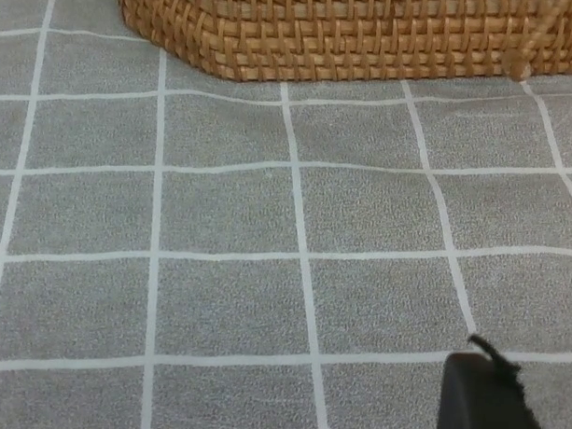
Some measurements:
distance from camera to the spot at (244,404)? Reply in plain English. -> 22.9 cm, roughly.
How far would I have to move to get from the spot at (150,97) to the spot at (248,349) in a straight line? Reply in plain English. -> Straight line: 11.9 cm.
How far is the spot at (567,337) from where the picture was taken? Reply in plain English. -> It's about 25.5 cm away.
